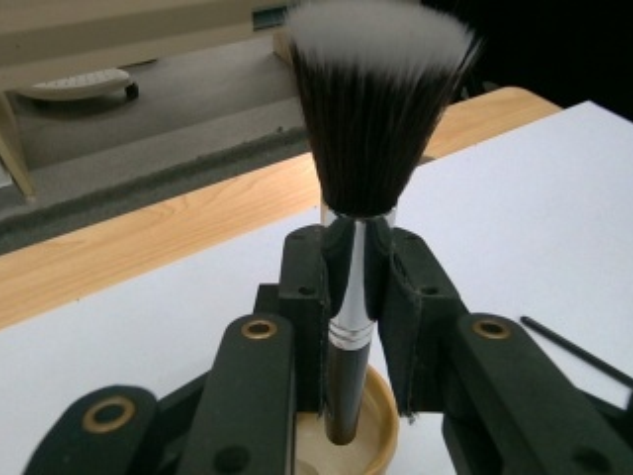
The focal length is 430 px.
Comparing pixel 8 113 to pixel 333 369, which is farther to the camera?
pixel 8 113

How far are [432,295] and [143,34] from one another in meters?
1.36

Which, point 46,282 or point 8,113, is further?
point 8,113

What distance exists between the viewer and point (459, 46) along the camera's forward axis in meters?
0.07

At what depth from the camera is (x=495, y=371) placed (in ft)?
0.20

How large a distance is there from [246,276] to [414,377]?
0.830 feet

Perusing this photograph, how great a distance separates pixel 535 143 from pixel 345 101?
0.47 m

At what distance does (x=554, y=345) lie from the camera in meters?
0.29

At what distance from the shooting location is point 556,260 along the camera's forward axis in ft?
1.14

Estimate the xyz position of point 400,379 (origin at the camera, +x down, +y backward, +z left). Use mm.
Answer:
(28, -86, -17)

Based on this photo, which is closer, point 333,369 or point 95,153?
point 333,369

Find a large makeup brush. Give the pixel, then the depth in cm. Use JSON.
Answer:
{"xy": [361, 198], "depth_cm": 8.0}

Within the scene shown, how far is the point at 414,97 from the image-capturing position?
0.07 meters

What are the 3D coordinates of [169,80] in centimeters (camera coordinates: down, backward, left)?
(-67.4, -182.0, 63.3)

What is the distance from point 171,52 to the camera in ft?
4.16

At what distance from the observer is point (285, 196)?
41.7 centimetres

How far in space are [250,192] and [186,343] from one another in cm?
18.0

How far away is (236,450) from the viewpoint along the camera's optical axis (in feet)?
0.16
